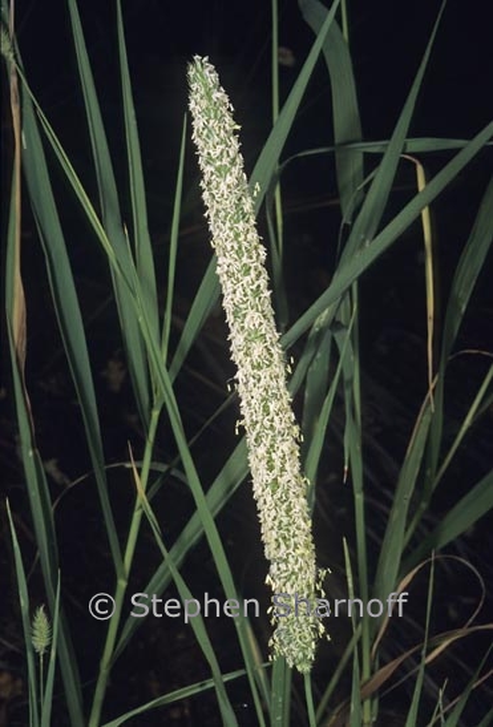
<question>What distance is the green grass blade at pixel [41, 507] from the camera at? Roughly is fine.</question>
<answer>30 centimeters</answer>
